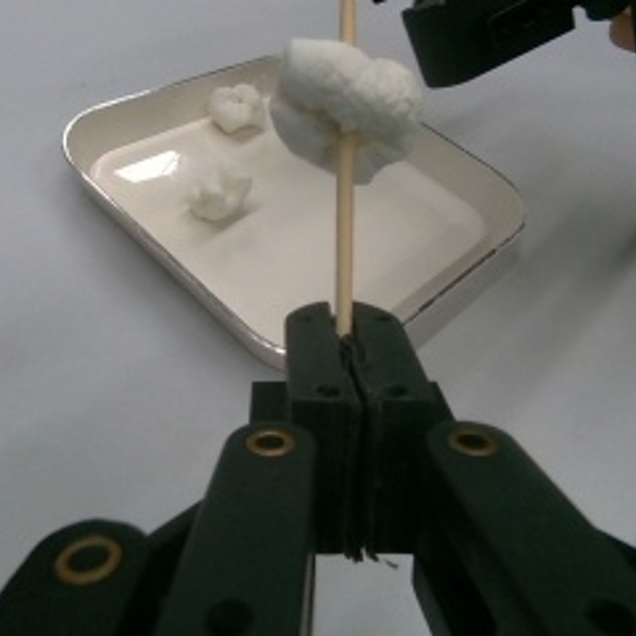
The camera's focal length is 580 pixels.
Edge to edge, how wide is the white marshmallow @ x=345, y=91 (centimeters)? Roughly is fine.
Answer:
3 centimeters.
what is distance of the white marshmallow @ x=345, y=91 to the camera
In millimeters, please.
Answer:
104 millimeters.
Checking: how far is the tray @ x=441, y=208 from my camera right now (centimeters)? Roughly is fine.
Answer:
26 centimeters.
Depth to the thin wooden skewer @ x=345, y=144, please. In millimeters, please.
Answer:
116 millimeters.
